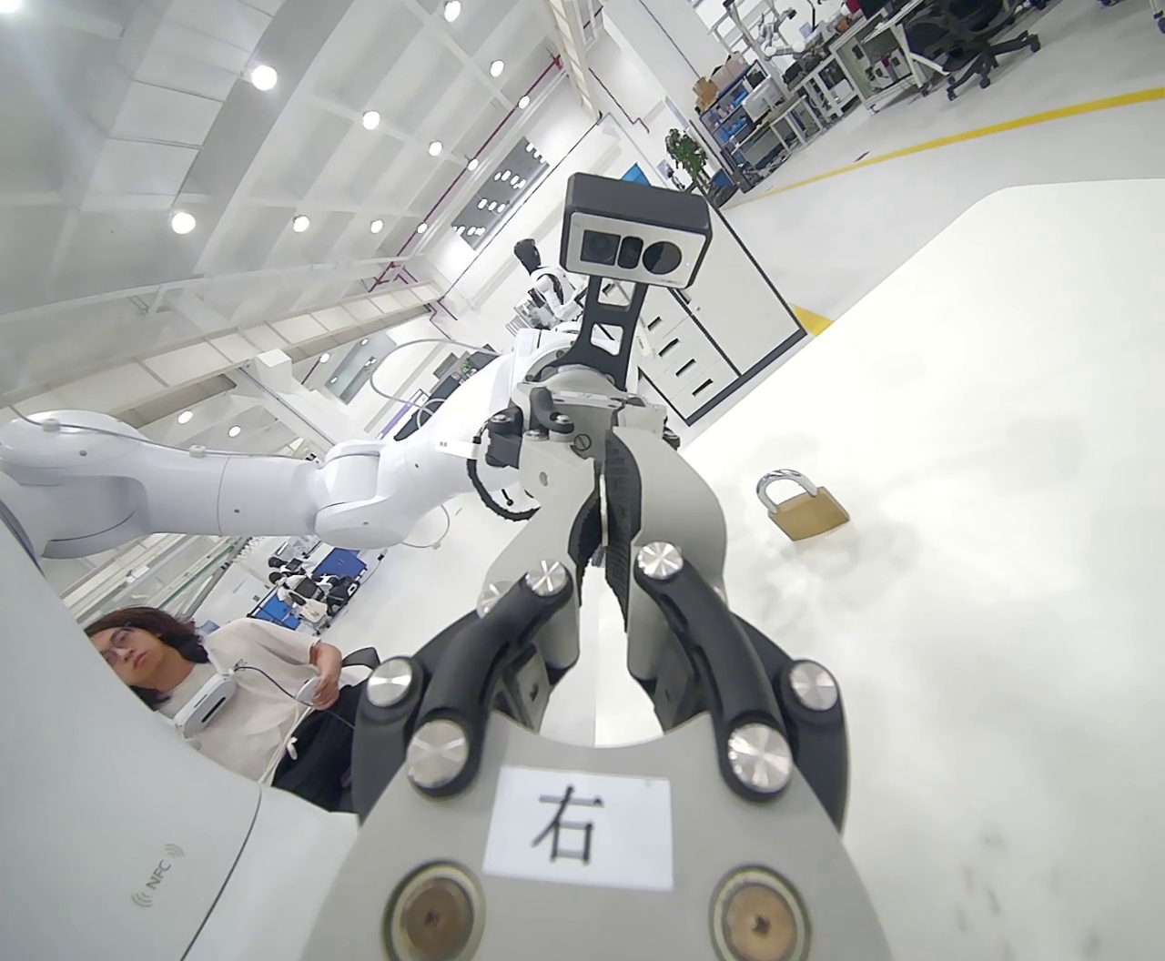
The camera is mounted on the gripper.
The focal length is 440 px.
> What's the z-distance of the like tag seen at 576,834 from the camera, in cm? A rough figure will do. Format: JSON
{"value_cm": 5}
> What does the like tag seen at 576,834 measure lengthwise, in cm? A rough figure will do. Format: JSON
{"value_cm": 2}
